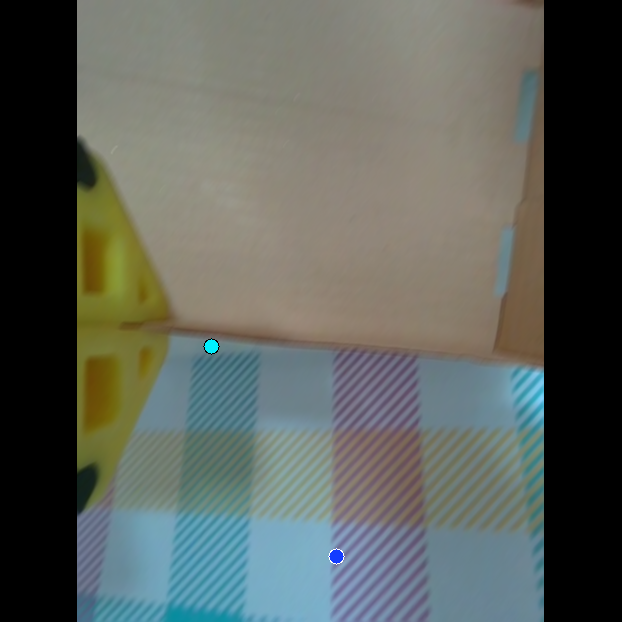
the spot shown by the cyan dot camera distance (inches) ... 19
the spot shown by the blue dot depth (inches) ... 16
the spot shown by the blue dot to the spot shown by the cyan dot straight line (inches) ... 10
